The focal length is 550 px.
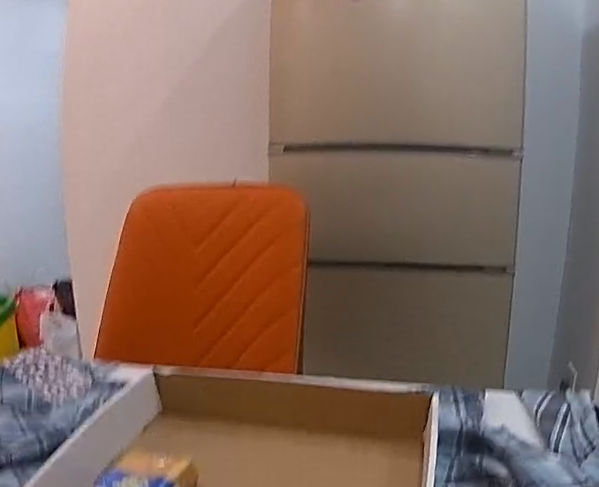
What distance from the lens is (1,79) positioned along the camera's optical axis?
2.898 m

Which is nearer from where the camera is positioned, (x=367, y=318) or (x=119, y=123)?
(x=367, y=318)

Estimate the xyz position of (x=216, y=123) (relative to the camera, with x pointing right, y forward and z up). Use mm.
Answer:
(-265, 1676, 384)

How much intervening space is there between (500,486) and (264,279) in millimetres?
463

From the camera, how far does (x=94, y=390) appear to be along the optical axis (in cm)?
49.7

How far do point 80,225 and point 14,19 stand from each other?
2.051 m

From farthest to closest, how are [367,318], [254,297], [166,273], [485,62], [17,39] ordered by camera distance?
[17,39]
[367,318]
[485,62]
[166,273]
[254,297]

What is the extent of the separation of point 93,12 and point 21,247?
1928 mm

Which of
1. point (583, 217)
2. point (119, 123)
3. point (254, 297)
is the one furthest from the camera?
point (119, 123)

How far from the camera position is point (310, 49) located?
1.078 meters

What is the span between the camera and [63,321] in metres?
2.491

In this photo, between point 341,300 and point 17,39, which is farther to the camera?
point 17,39

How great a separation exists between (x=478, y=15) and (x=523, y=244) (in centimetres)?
80.3

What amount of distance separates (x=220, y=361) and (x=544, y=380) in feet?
4.129

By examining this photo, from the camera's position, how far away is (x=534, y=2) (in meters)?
1.430

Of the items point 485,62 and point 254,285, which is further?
point 485,62

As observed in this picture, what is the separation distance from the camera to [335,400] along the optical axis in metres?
0.398

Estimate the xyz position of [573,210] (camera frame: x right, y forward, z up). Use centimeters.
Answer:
(78.5, 144.8, 12.7)

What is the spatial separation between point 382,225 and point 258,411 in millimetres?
733

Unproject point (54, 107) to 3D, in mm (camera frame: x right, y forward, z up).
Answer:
(-1636, 3295, 980)

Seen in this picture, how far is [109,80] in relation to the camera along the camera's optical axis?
1.735m

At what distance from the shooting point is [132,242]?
2.752 ft

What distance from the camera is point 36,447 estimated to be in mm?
375
